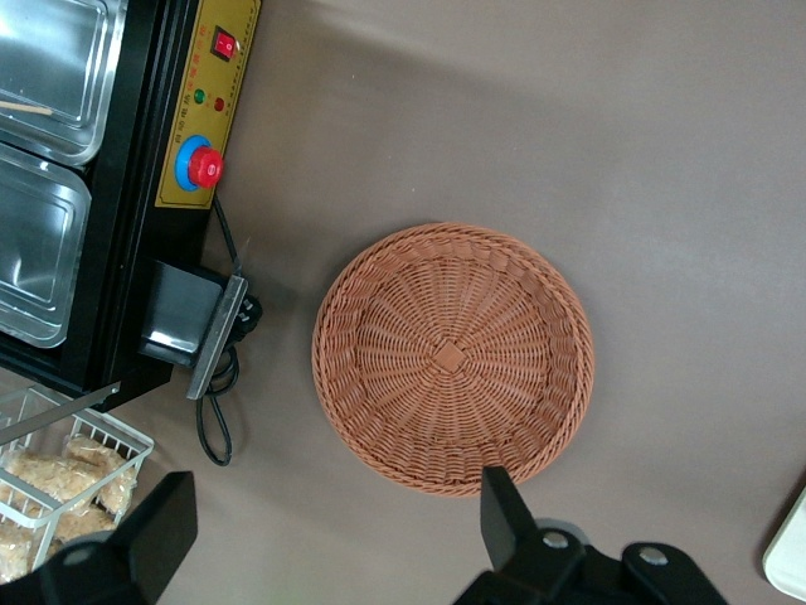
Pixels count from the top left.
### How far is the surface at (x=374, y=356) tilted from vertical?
89 degrees

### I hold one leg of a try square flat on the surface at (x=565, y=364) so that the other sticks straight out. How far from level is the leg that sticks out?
30 degrees

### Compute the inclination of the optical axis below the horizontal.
76 degrees

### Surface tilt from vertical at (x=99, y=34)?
84 degrees

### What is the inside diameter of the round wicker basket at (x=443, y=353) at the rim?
27.2 cm

